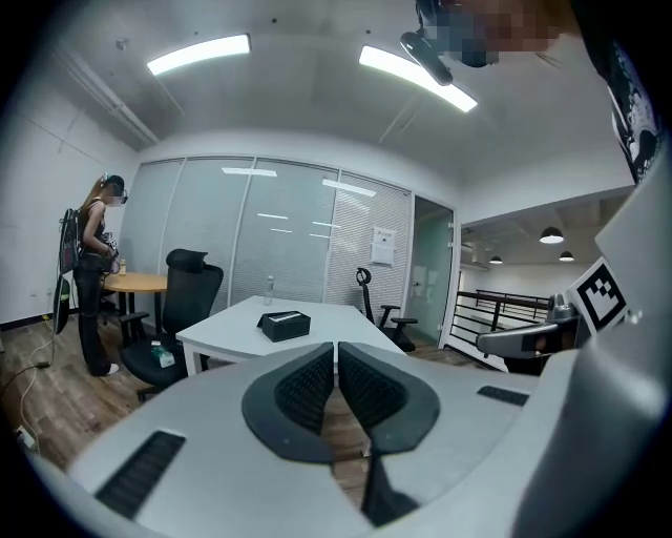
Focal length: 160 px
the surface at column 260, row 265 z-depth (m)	1.71
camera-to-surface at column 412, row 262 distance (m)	2.62
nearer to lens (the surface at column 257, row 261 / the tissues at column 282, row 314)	tissues at column 282, row 314
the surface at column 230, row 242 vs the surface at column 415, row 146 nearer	surface at column 230, row 242
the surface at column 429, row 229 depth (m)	2.52
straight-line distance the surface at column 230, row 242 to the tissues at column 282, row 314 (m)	1.40
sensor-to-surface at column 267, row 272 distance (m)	1.72
